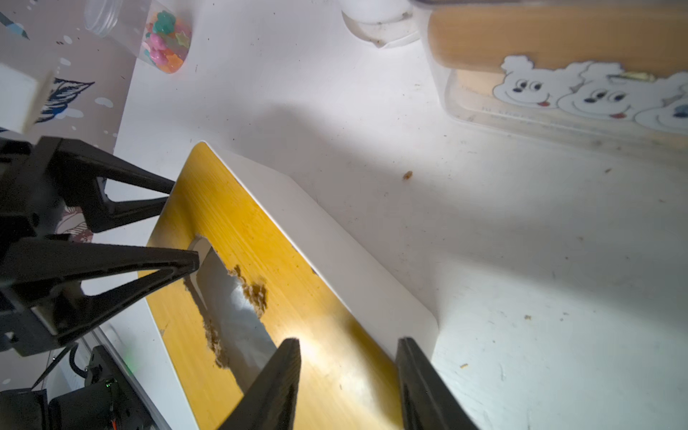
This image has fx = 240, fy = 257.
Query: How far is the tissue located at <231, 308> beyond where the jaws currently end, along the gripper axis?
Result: Approx. 4.5 centimetres.
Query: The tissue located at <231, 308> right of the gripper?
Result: Nope.
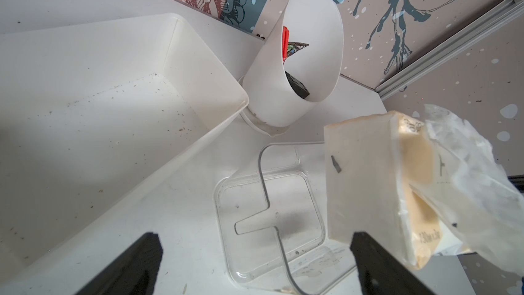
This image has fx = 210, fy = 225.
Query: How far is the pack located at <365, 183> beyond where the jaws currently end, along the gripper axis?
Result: Approx. 4.5 centimetres.
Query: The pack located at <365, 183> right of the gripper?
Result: Yep.
